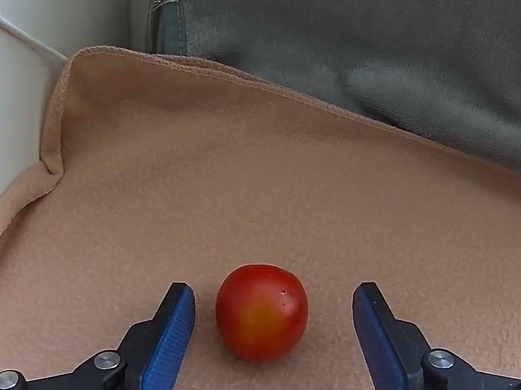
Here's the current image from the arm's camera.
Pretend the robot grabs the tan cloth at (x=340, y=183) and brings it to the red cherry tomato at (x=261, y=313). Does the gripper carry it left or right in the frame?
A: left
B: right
A
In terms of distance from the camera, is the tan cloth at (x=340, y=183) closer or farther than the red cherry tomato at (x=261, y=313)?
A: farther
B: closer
A
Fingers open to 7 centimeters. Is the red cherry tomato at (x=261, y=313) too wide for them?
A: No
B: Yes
A
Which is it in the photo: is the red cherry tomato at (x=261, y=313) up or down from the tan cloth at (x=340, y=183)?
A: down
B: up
A
